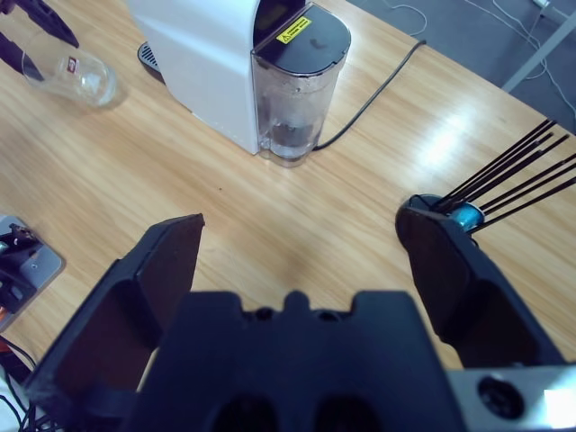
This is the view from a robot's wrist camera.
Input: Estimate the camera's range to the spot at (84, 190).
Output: 36.6 cm
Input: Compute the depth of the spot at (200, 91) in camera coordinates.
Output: 35.5 cm
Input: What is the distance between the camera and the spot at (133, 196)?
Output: 37.0 cm
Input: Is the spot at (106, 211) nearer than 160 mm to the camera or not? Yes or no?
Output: no
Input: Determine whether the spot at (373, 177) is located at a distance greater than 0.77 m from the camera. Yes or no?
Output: no
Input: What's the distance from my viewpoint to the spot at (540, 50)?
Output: 118.6 cm
